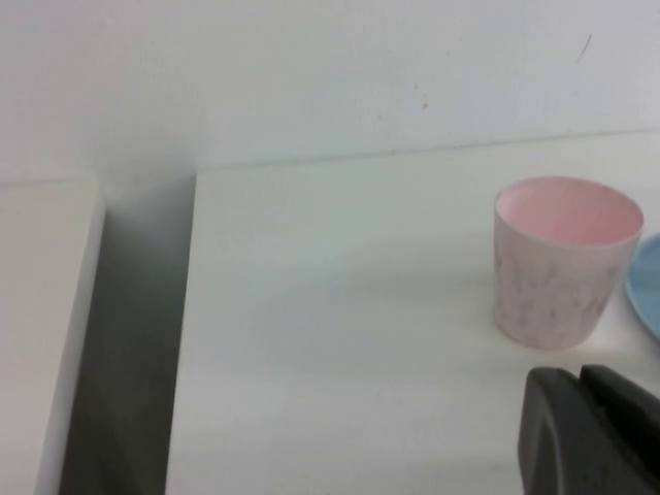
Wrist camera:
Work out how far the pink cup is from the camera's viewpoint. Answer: approximately 31.6 centimetres
